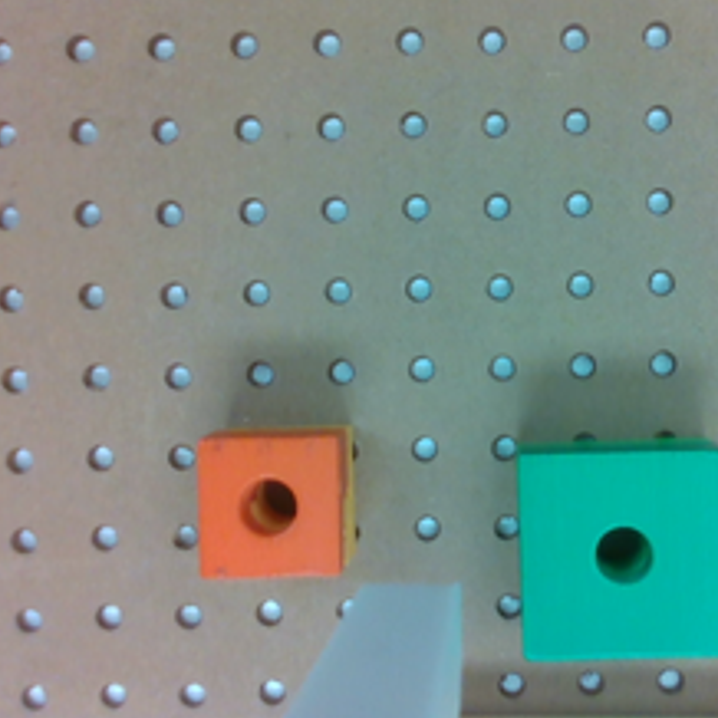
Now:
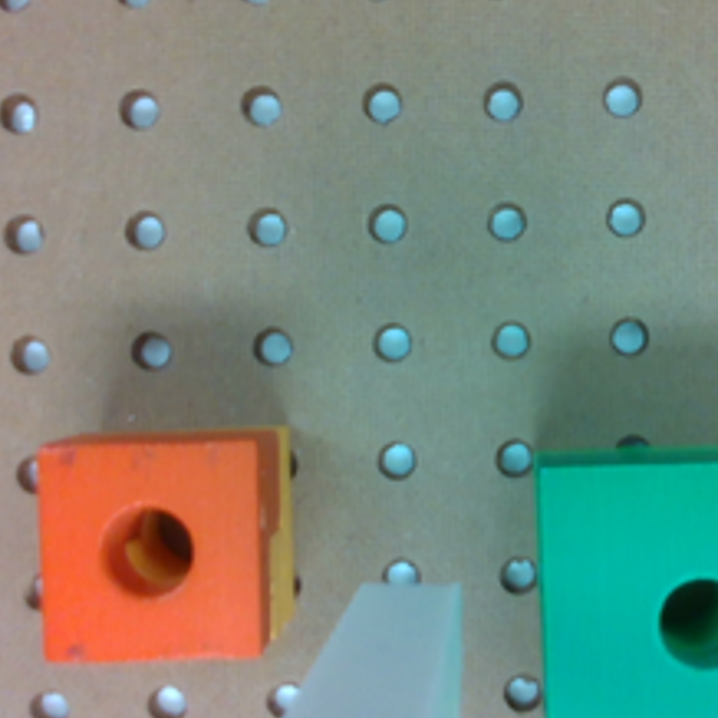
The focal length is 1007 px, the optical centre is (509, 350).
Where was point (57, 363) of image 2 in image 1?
[197, 382]
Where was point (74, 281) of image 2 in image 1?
[207, 327]
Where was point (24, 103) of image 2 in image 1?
[173, 205]
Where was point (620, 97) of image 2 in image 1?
[577, 202]
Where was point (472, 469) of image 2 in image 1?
[475, 455]
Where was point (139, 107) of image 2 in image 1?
[251, 208]
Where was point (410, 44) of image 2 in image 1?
[434, 167]
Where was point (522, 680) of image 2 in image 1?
[508, 597]
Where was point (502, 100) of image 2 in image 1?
[496, 204]
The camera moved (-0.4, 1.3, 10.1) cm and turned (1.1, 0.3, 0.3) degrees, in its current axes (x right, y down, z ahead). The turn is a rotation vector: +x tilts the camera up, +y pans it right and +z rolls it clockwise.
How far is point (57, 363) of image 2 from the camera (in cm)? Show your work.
In image 1: (197, 382)
Lens distortion: small
Corrected for the turn = (197, 382) rotated by (-1.1, -0.3, -0.3) degrees = (191, 403)
Disparity in x = 191 - 57 = 134 px
Pixels from centre = 191 - 509 = -318 px
Depth = (focal length * move right - pixels from centre * move ahead) / disparity = (1007 * (-0.4) - (-318) * 10.1) / 134 = (-402.8 - (-3211.8)) / 134 = 2809 / 134 = 21.0 cm
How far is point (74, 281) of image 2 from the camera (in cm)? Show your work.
In image 1: (207, 327)
Lens distortion: small
Corrected for the turn = (207, 327) rotated by (-1.1, -0.3, -0.3) degrees = (201, 348)
Disparity in x = 201 - 74 = 127 px
Pixels from centre = 201 - 509 = -308 px
Depth = (focal length * move right - pixels from centre * move ahead) / disparity = (1007 * (-0.4) - (-308) * 10.1) / 127 = (-402.8 - (-3110.8)) / 127 = 2708 / 127 = 21.3 cm
